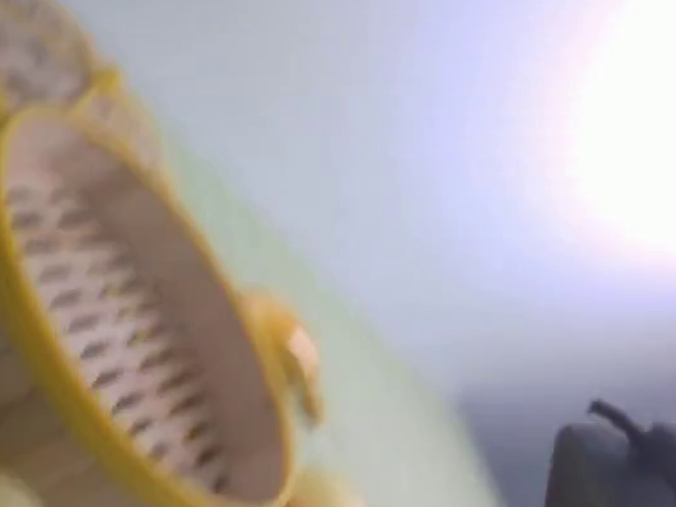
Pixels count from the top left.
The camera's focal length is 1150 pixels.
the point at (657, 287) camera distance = 119.8 centimeters
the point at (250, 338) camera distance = 59.7 centimeters
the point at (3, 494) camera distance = 36.2 centimeters
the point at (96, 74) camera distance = 68.9 centimeters
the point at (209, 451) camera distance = 54.8 centimeters
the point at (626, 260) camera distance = 115.9 centimeters
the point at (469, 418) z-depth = 129.9 centimeters
